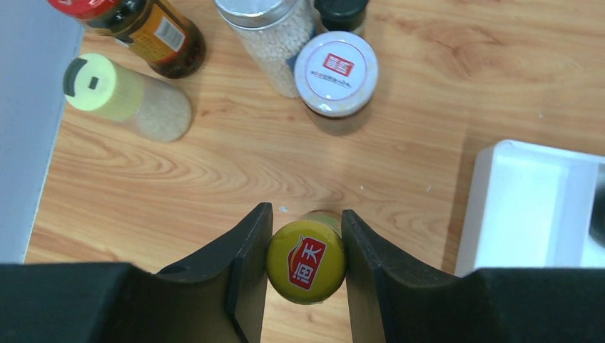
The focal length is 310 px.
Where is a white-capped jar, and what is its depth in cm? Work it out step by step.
Location: (337, 62)
Edge pixels: (296, 83), (376, 83)
Size in pixels = 376 − 296 = 80 px
Real size ≈ 5.8 cm
Depth = focal length × real size / size in pixels = 310 × 5.8 / 80 = 22.5 cm
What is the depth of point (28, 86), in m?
0.371
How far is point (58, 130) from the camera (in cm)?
36.1
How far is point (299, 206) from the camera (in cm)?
31.6
